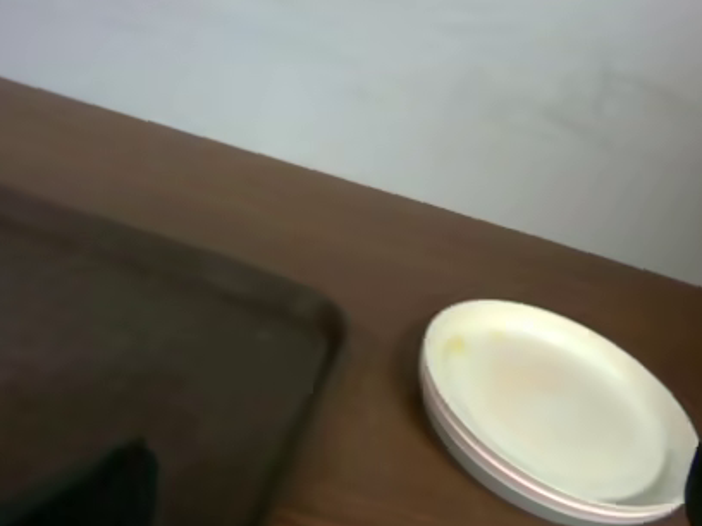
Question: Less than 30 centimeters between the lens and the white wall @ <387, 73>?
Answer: no

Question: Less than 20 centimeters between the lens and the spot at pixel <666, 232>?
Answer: no

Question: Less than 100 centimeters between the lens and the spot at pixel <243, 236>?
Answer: yes

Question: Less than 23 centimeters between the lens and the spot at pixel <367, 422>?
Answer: no

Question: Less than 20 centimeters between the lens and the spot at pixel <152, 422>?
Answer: no

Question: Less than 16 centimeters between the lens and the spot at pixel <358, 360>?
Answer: no

